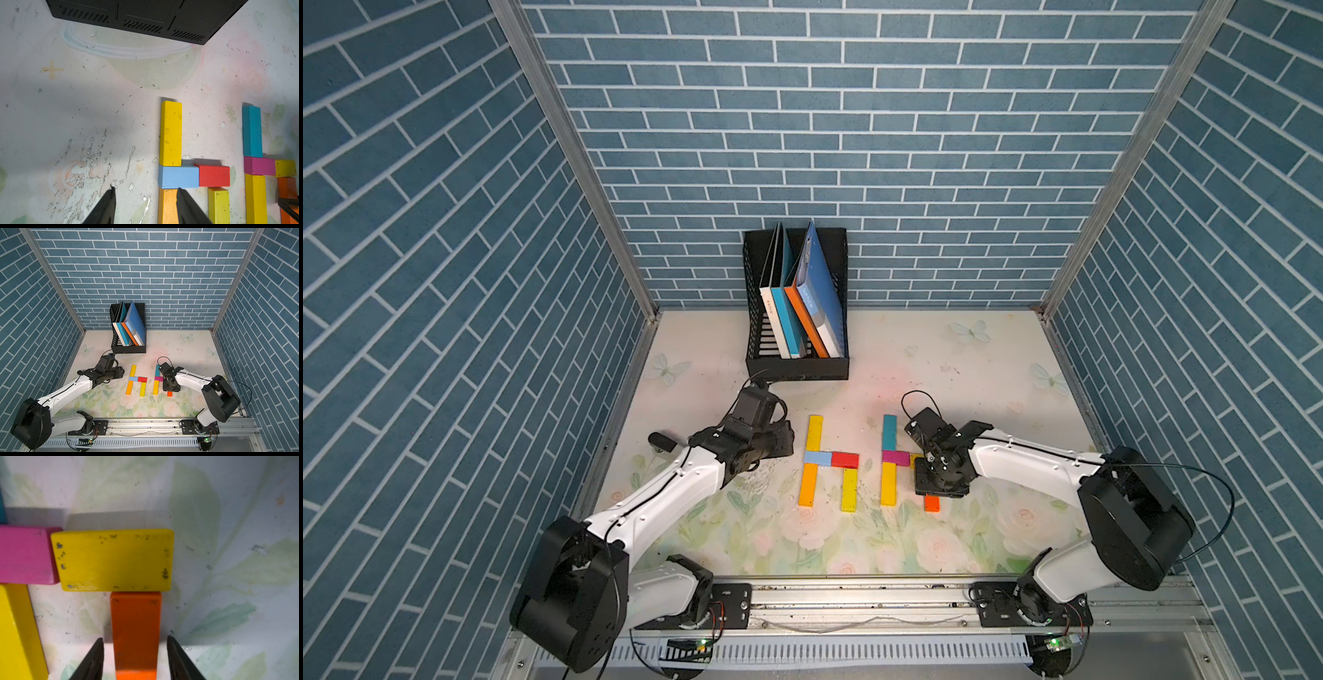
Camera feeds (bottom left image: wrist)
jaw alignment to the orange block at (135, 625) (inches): right: 0, up: 1
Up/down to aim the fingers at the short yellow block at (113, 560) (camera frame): up
